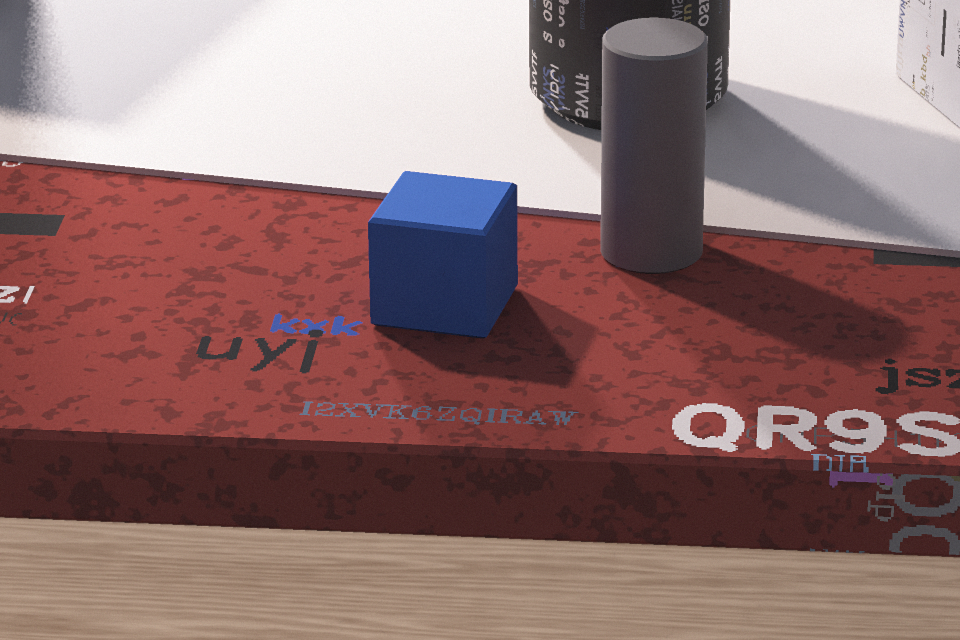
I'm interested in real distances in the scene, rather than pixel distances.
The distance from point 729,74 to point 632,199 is 14.5 cm.
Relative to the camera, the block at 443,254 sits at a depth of 95.0 cm.
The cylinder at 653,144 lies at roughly 97.5 cm from the camera.
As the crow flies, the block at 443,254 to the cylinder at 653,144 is 7.2 cm.
